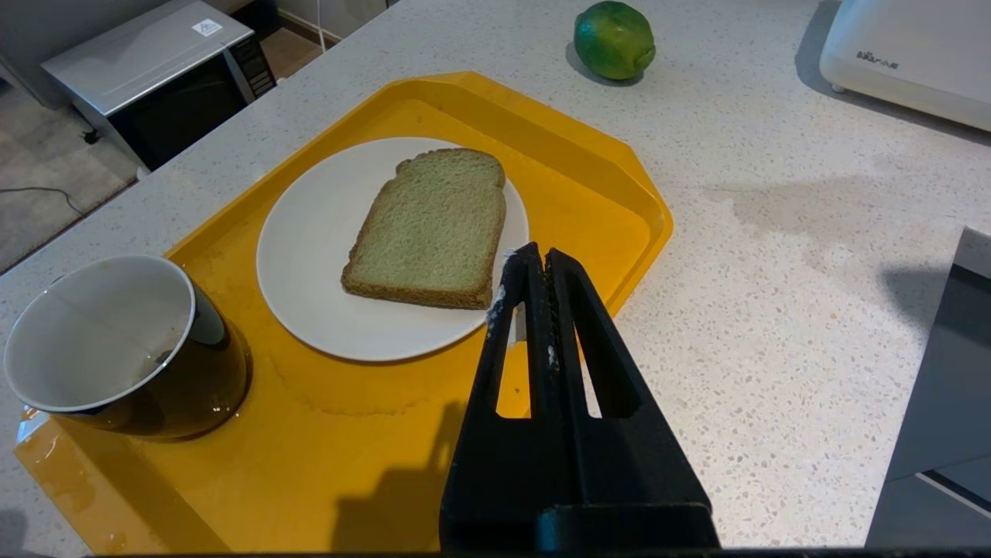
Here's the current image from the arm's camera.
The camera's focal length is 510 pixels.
The bread — how wide is it in reality? Use mm. -> 100 mm.
Can you tell me which is farther away, the mug or the yellow tray? -> The yellow tray.
How far back from the lens is the bread? Use mm. -> 365 mm.
Say the depth of the white plate. Use mm. -> 350 mm.
